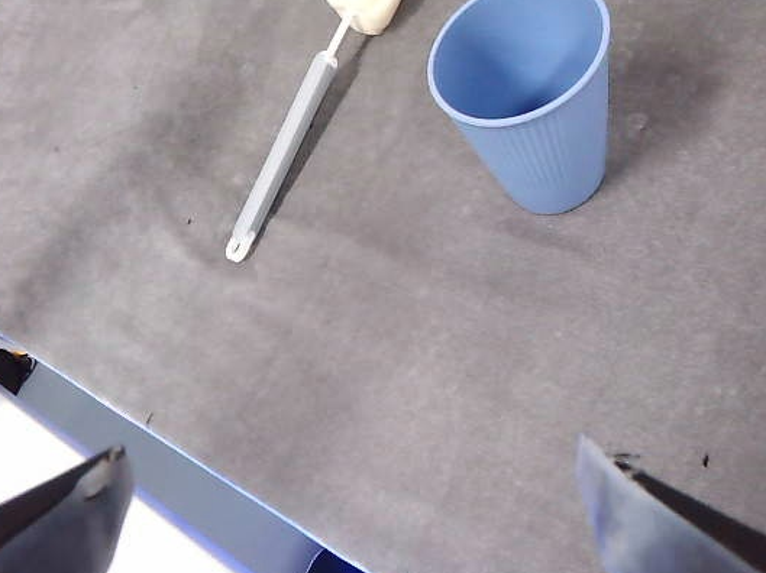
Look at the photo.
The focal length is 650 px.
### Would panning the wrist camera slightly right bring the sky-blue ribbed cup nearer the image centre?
yes

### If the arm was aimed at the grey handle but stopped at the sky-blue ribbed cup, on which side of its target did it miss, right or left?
right

